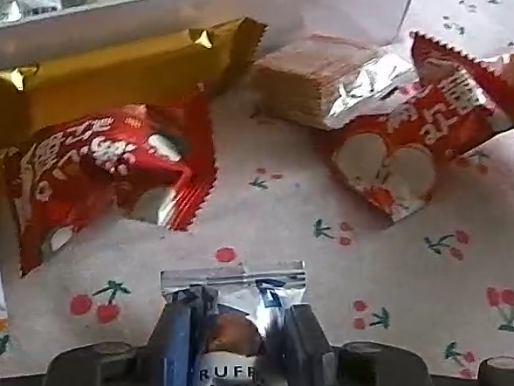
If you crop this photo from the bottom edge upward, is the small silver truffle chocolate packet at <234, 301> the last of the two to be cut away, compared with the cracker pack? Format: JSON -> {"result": "no"}
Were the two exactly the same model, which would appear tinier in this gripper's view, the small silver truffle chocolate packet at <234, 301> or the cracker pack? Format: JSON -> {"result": "the cracker pack"}
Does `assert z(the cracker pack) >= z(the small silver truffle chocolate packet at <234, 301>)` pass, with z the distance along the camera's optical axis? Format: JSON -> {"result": "yes"}
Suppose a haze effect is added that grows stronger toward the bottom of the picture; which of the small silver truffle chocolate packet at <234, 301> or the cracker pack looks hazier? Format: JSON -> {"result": "the small silver truffle chocolate packet"}
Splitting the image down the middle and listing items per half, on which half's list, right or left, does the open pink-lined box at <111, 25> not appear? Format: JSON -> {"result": "right"}
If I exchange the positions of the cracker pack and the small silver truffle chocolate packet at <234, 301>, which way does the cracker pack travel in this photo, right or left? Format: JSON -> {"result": "left"}
